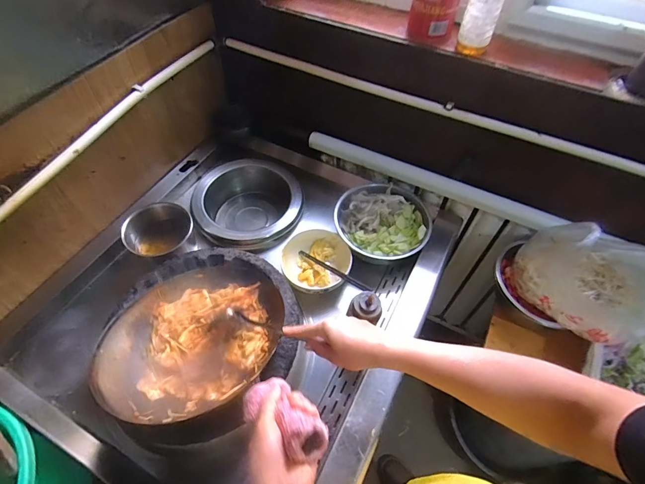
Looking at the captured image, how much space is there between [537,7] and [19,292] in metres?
1.221

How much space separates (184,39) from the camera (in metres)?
0.896

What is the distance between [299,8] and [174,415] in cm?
90.0

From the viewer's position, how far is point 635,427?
301 millimetres

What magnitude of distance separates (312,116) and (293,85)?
0.095 meters

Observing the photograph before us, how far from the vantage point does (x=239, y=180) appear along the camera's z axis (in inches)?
40.41

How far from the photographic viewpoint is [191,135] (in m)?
1.051

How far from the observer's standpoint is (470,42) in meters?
0.716

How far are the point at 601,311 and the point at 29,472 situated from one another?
3.700 feet

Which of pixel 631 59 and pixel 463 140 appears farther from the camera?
pixel 463 140

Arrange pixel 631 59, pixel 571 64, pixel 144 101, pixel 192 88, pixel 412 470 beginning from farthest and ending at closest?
1. pixel 412 470
2. pixel 192 88
3. pixel 144 101
4. pixel 571 64
5. pixel 631 59

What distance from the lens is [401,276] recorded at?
0.899m

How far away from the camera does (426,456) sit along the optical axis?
129.6cm

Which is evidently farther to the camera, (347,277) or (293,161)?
(293,161)

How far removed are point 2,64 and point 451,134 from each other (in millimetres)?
915

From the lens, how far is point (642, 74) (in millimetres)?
652

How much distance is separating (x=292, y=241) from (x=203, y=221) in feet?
0.809

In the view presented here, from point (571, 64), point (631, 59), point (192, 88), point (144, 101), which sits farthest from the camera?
point (192, 88)

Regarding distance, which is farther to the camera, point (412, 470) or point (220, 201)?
point (412, 470)

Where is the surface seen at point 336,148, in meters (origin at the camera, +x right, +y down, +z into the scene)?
(0.041, -0.269, 1.037)

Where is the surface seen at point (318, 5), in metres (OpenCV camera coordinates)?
(-0.010, -0.565, 0.861)

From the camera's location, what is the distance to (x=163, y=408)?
62.7 cm

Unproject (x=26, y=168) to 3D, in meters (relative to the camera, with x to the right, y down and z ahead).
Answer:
(-0.570, -0.141, 0.694)
